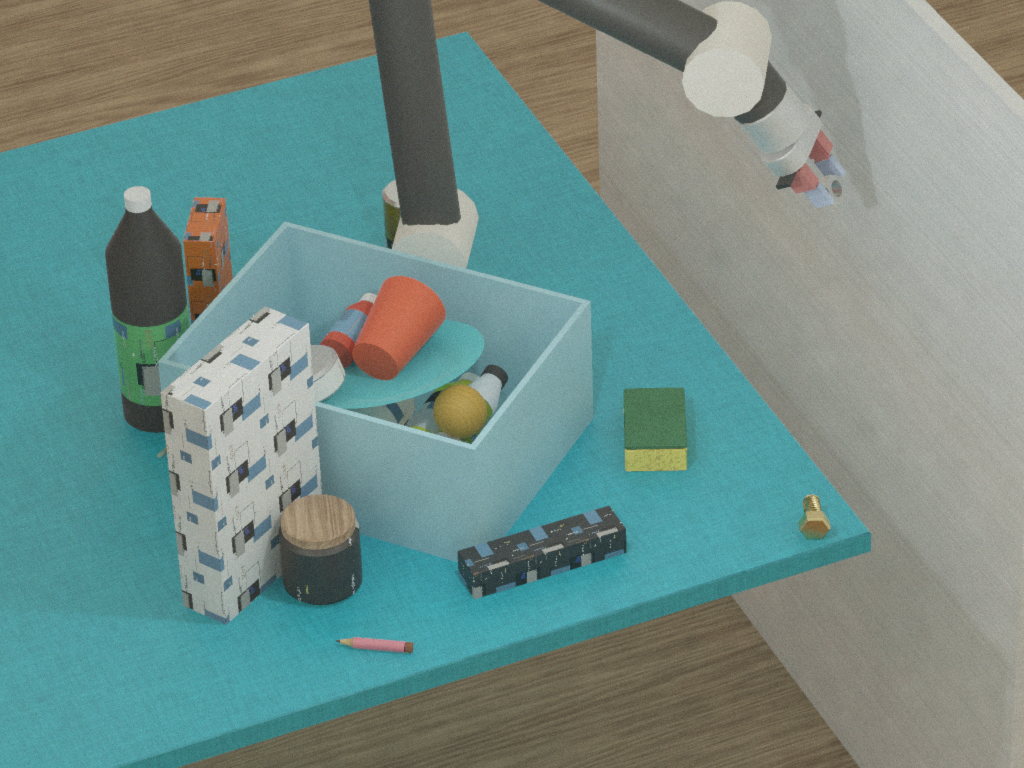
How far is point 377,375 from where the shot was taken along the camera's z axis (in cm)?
458.5

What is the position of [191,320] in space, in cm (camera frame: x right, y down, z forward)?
(-38.5, -7.6, 481.0)

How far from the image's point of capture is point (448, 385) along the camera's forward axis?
4661 millimetres

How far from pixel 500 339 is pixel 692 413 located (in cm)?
24.2

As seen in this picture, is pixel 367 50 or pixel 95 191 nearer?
pixel 95 191

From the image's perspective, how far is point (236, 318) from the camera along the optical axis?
467.4 centimetres

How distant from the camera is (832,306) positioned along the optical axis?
4961 millimetres

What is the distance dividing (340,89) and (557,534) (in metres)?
1.014

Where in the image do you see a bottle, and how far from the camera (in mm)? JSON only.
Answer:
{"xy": [144, 305], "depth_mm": 4594}

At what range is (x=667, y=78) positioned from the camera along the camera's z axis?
5.279m

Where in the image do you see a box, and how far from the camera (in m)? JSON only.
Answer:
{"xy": [541, 552], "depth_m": 4.452}

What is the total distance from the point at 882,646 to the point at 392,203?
868mm

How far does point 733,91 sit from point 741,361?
0.843 metres

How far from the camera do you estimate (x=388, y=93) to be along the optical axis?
4.634m

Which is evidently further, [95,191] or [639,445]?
[95,191]

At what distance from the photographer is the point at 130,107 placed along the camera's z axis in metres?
6.622

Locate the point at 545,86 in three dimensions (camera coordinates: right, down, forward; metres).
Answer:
(0.055, -0.492, 6.632)

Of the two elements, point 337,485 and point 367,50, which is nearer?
point 337,485

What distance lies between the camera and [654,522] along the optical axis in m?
4.546
